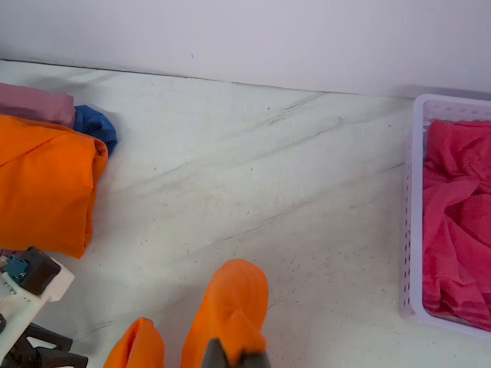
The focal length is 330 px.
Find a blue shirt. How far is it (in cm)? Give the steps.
Position in the image: (98, 125)
Endpoints: (75, 112), (117, 142)
Size in the image = √((117 - 75)² + (142 - 112)²) = 52 px
True size ≈ 8.8 cm
Depth = focal length × true size / size in the image = 330 × 8.8 / 52 = 55.8 cm
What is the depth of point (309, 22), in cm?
43.8
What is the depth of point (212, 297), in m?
0.098
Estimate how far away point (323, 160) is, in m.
0.480
